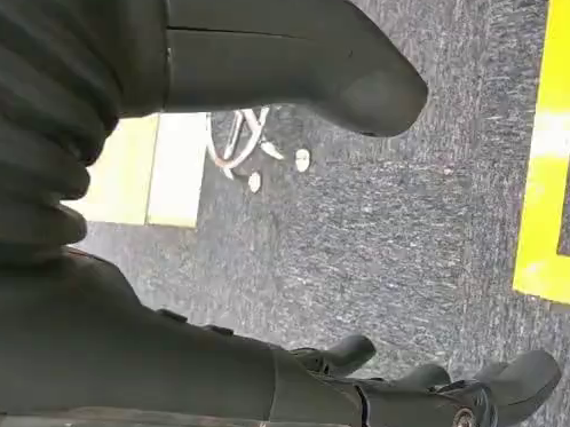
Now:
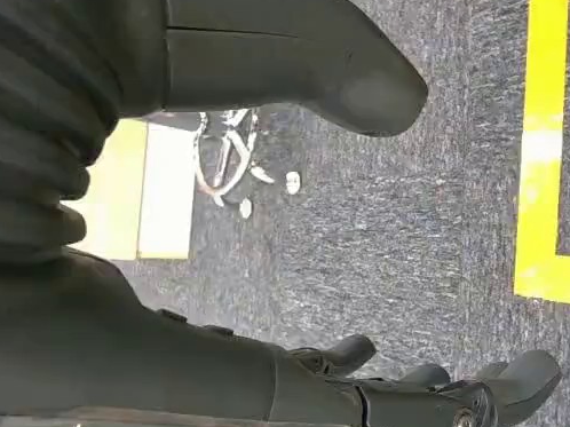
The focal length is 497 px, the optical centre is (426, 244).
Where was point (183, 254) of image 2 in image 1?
[191, 223]
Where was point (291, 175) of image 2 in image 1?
[301, 153]
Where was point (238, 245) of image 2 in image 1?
[245, 218]
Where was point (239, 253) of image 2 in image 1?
[246, 226]
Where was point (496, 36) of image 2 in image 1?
[514, 27]
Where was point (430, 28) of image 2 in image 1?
[449, 14]
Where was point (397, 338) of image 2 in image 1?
[395, 323]
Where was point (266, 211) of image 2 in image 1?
[274, 186]
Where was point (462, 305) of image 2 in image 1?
[461, 295]
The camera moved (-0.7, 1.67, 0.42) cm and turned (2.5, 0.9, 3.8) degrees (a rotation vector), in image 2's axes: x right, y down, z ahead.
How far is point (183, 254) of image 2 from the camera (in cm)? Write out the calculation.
In image 1: (191, 223)
Lens distortion: small
Without the rotation = (191, 223) rotated by (-2.5, -0.9, -3.8) degrees = (181, 261)
Shift in y = 261 − 254 = 7 px, too small to triangulate
Depth by eye ≈ 144.6 cm
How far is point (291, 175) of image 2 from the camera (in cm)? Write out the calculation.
In image 1: (301, 153)
Lens distortion: small
Without the rotation = (301, 153) rotated by (-2.5, -0.9, -3.8) degrees = (288, 184)
Shift in y = 184 − 175 = 9 px, too small to triangulate
Depth by eye ≈ 108.8 cm
